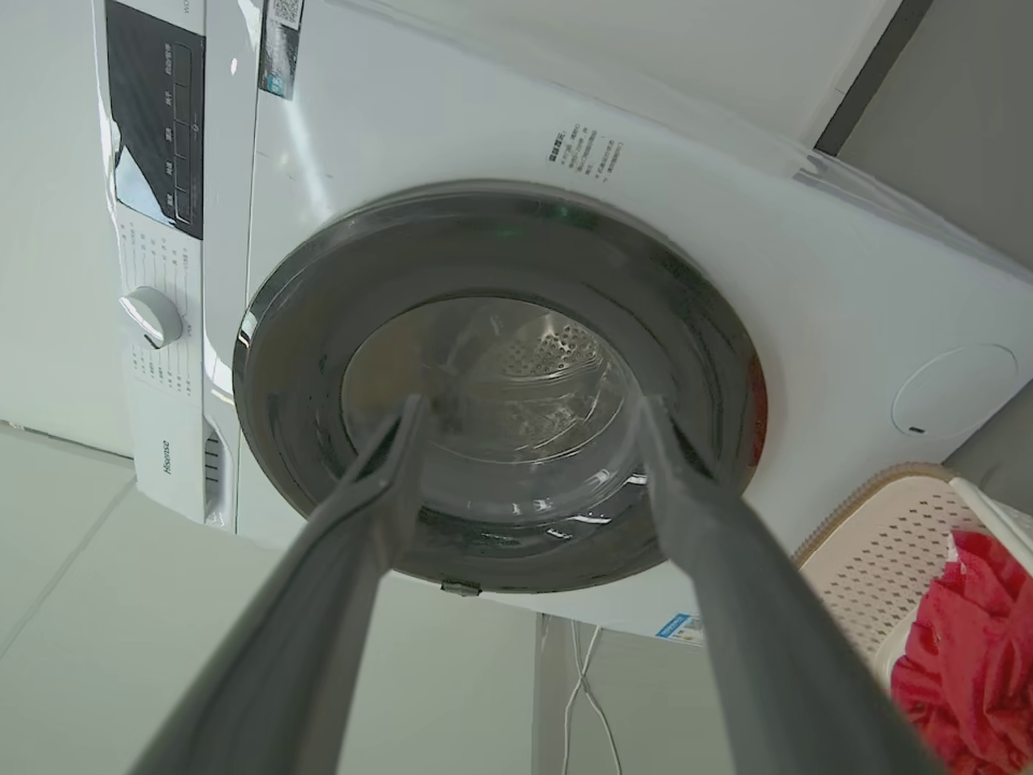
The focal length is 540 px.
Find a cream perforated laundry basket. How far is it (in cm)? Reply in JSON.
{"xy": [872, 558], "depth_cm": 52.7}
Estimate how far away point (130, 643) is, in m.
1.253
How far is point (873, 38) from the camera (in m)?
0.808
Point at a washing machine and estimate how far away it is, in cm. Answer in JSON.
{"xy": [413, 224], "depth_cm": 36.5}
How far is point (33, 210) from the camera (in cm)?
117.4
